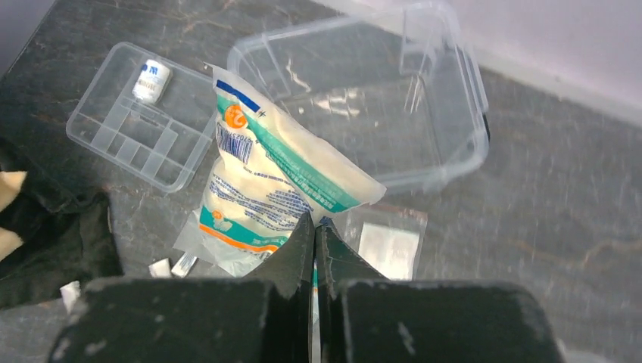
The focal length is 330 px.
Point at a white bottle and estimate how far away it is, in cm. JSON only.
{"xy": [154, 76], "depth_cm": 43.7}
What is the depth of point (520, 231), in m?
0.359
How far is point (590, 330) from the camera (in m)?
0.331
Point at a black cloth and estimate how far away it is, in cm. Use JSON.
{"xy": [65, 253], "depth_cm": 42.4}
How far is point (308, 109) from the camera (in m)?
0.421
